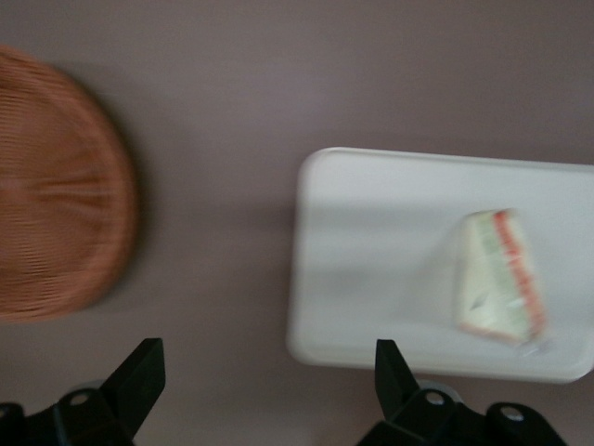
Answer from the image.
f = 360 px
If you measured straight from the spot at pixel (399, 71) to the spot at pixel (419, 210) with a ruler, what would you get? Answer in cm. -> They're about 15.3 cm apart.
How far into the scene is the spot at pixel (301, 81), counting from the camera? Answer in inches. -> 15.3 in from the camera.
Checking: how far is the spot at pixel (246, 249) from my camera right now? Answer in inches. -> Looks like 17.0 in.
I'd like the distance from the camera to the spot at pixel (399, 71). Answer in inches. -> 15.1 in from the camera.
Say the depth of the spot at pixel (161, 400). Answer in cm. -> Depth: 48.2 cm.
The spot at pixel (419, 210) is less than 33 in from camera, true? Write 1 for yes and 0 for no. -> 1
